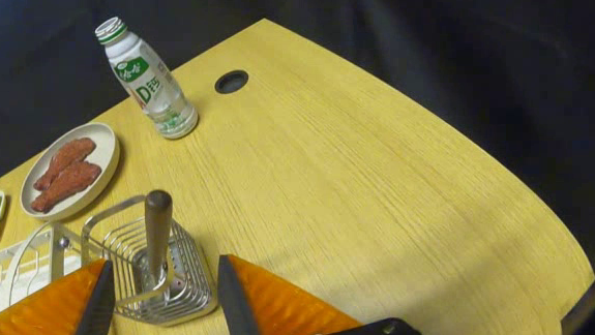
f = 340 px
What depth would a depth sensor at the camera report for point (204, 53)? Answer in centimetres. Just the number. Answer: 59.4
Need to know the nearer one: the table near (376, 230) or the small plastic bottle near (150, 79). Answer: table
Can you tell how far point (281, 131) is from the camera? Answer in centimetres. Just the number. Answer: 38.0
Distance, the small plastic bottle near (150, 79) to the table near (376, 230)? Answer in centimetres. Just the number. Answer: 30.0
